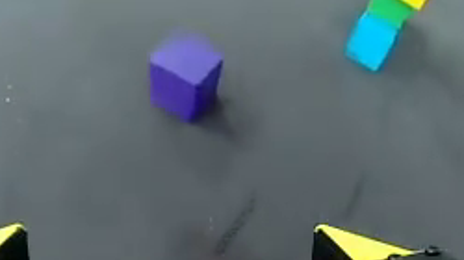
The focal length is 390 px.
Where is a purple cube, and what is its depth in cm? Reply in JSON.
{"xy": [186, 65], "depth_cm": 20.3}
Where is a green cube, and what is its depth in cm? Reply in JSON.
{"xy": [385, 6], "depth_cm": 25.6}
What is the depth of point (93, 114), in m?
0.21
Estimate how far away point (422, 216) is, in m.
0.18
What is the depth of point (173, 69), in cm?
20.0
